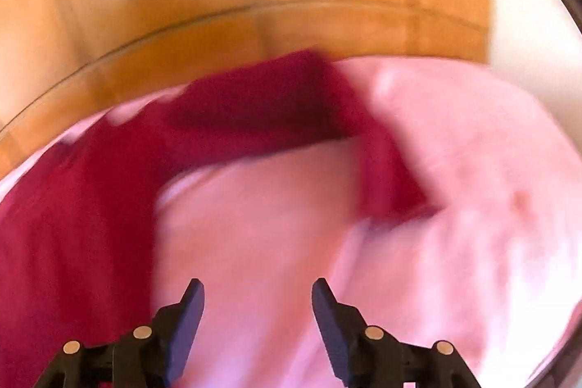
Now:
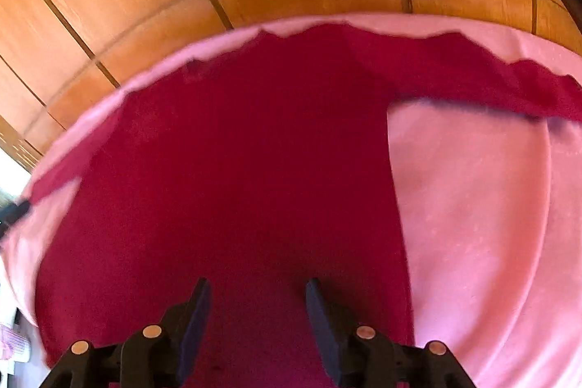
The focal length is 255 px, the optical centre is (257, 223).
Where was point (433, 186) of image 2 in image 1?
[203, 254]
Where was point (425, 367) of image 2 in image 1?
on the gripper
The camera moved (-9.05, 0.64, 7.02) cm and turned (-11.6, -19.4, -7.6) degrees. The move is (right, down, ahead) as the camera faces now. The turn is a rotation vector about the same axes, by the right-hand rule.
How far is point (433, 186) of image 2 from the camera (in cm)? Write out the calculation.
Match in image 1: (203, 254)
Lens distortion: too large to triangulate
Depth ≈ 13.7 cm
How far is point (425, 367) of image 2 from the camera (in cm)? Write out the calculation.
Match in image 1: it moves with the camera, so can't triangulate
Depth ≈ 5.8 cm
